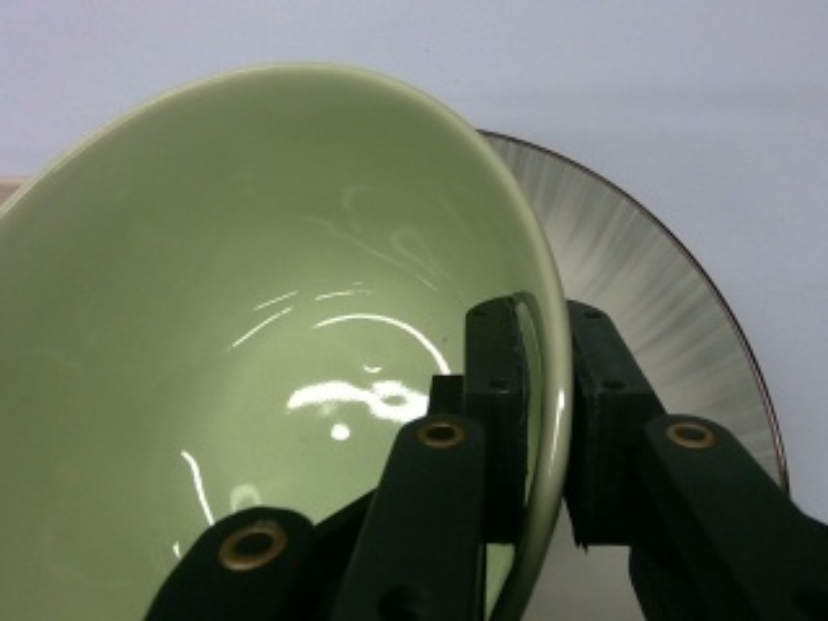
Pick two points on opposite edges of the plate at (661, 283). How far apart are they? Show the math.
Real size ~ 9.7 cm
Edge pixels: (508, 138), (786, 452)
Size in the image = sqrt((786 - 508)**2 + (452 - 138)**2) = 419 px
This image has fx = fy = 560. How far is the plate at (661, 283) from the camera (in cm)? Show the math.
Depth = focal length * real size / size in the image = 560 * 9.7 / 419 = 13.0 cm
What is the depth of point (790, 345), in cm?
14.6
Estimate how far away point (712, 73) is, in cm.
18.0
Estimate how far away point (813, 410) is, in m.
0.140
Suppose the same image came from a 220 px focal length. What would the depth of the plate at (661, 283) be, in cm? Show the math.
Depth = focal length * real size / size in the image = 220 * 9.7 / 419 = 5.1 cm
